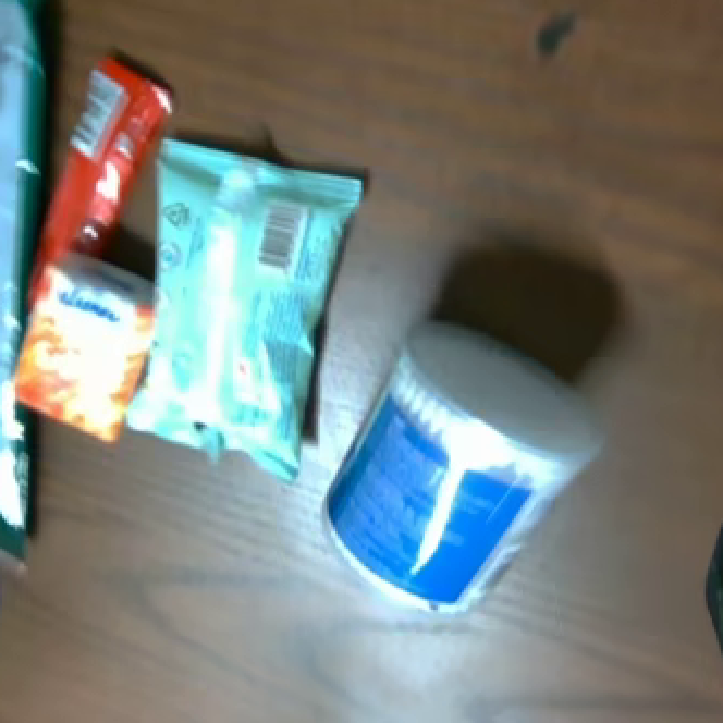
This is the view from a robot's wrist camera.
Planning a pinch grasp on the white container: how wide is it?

about 6.7 cm

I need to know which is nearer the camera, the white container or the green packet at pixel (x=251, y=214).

the white container

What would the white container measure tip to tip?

about 10.4 cm

